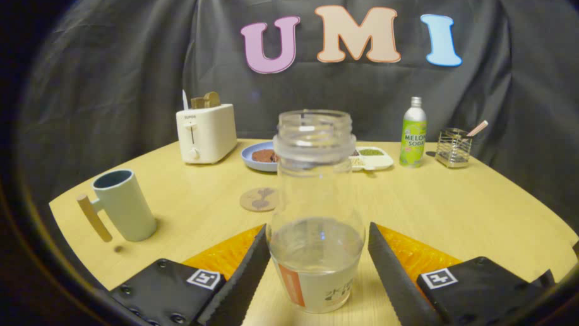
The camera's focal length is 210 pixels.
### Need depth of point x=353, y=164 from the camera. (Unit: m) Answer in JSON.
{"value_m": 0.460}

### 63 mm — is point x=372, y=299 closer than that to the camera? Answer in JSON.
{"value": false}

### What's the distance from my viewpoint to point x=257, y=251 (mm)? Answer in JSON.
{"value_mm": 116}

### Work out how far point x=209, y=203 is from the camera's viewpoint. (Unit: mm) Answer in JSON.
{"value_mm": 358}

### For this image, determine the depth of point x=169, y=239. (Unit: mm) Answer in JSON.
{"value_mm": 251}

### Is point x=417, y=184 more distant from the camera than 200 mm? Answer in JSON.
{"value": true}

